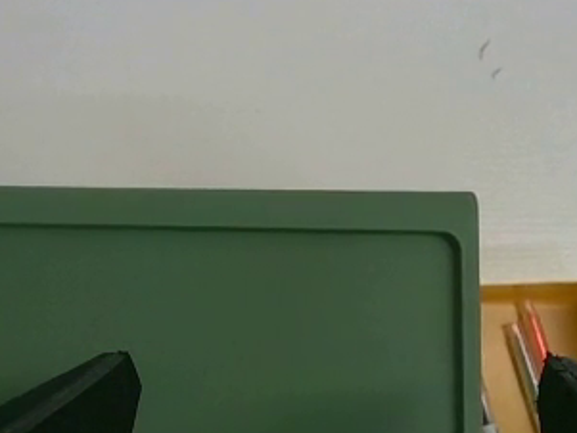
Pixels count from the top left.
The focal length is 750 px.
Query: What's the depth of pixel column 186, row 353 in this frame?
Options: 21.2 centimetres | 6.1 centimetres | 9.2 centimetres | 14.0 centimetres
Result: 21.2 centimetres
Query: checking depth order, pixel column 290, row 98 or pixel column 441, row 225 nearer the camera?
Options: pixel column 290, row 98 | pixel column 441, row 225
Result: pixel column 441, row 225
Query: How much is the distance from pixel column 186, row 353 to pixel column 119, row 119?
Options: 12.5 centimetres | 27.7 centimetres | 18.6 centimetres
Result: 27.7 centimetres
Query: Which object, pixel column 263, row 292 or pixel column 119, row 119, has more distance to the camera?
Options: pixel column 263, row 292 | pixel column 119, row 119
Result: pixel column 119, row 119
